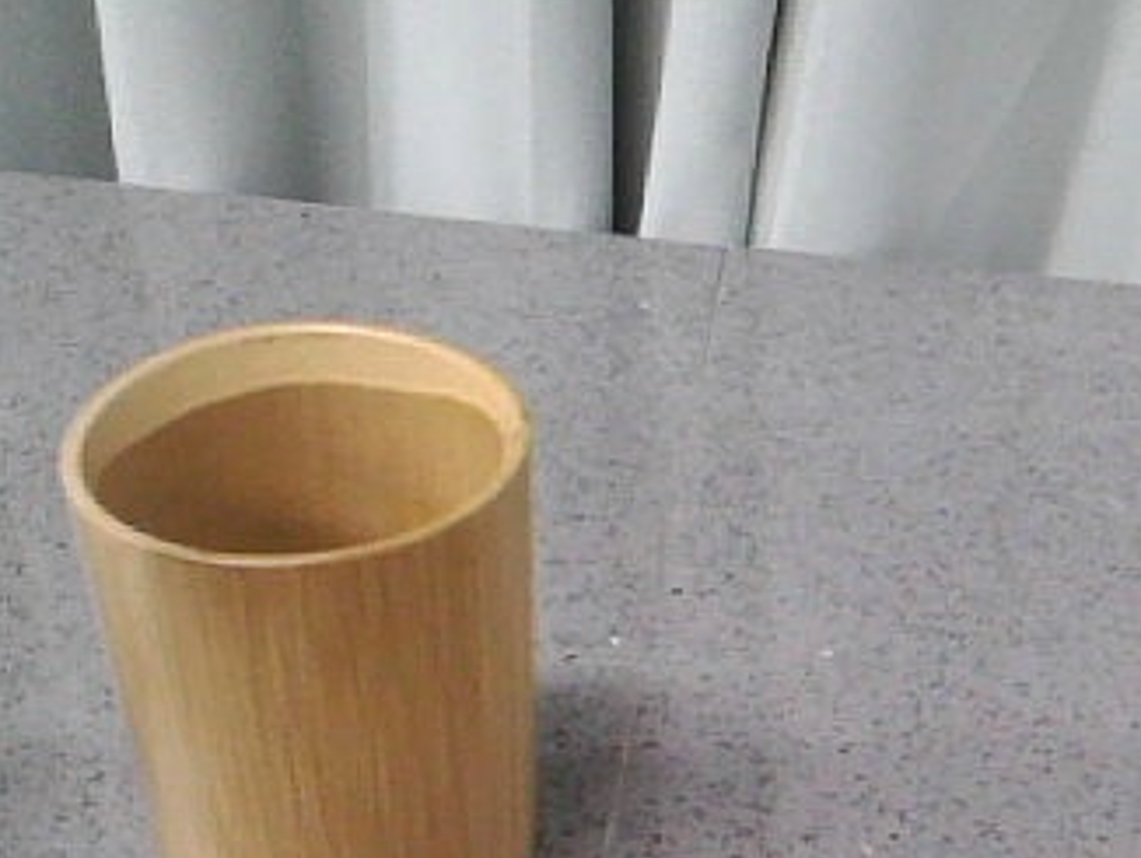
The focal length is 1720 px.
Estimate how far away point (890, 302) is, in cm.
62.7
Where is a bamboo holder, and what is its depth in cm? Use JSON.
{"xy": [302, 495], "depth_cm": 35.9}
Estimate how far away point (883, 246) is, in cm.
65.9
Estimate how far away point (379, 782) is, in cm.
31.8
